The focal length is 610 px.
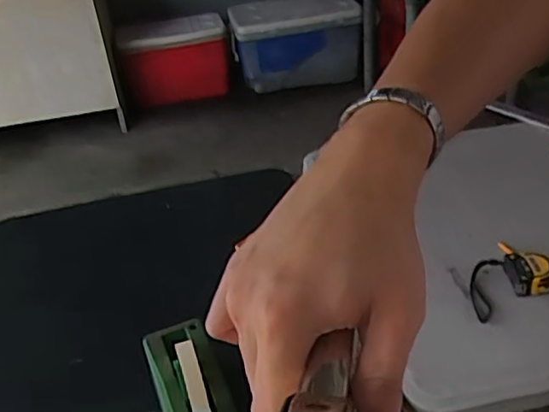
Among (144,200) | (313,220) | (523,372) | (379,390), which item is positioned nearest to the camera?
(379,390)

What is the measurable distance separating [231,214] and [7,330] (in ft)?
1.483

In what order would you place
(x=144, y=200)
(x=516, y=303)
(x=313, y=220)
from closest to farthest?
1. (x=313, y=220)
2. (x=516, y=303)
3. (x=144, y=200)

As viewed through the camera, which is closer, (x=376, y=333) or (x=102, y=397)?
(x=376, y=333)

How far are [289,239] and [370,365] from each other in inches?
2.44

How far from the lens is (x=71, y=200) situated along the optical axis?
108.05 inches

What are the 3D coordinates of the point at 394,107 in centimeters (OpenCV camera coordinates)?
(5.6, -4.7, 28.4)

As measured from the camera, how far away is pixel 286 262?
0.251 m

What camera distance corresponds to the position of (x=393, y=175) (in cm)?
26.6

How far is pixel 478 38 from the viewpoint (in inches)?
12.77

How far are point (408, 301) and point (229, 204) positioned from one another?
0.933 meters

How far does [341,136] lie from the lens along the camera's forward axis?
29.4cm

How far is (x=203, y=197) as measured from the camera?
1.179 meters

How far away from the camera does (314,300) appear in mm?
242

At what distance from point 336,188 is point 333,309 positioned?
0.055m

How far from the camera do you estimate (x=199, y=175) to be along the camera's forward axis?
2.828 meters

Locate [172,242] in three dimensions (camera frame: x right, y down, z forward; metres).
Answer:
(-0.194, 0.069, 1.163)

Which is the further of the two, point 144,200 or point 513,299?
point 144,200

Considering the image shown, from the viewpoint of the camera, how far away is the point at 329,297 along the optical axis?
0.243 meters

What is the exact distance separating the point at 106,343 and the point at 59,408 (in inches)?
4.43

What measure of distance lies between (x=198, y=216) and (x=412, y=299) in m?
0.940

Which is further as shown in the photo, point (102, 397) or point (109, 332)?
point (109, 332)

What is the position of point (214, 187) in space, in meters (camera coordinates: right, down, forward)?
(-0.116, -0.036, 1.183)
